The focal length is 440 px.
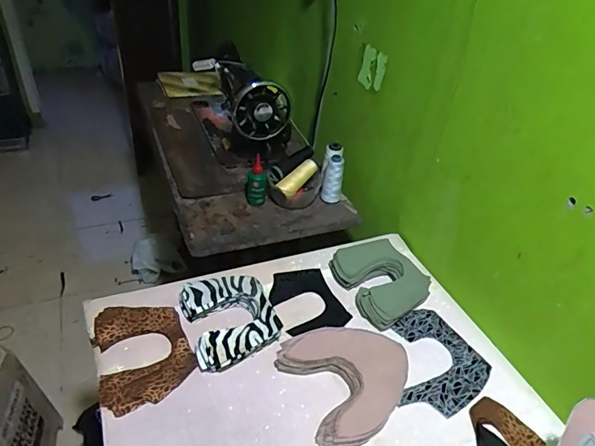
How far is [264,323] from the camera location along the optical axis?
69.5 centimetres

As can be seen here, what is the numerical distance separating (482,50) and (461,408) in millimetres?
528

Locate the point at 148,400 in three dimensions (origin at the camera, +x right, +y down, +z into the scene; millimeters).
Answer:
(-206, 245, 614)

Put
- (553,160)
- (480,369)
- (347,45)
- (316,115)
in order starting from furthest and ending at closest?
1. (316,115)
2. (347,45)
3. (480,369)
4. (553,160)

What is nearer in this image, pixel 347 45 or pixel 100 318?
pixel 100 318

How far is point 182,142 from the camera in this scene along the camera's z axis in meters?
1.141

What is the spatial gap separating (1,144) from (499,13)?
2430 millimetres

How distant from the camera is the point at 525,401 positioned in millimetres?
661

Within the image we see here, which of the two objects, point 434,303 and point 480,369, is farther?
point 434,303

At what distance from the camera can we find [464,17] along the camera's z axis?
66.9cm

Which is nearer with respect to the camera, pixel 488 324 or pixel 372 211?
pixel 488 324

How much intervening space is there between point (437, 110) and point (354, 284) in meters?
0.343

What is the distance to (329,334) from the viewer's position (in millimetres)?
702

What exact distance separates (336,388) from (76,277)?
1458 millimetres

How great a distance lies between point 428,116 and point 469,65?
5.27 inches

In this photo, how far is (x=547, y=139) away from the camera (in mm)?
589

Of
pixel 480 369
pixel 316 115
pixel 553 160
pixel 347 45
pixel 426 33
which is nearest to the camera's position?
pixel 553 160

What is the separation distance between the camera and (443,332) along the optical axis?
0.749 meters

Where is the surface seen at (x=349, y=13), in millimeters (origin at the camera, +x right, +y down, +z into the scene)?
(109, -438, 928)

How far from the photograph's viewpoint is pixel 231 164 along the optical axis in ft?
3.539

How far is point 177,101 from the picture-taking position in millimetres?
1323

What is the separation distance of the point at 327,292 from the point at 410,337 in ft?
0.537

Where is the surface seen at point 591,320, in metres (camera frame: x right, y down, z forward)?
(0.384, 0.128, 0.572)
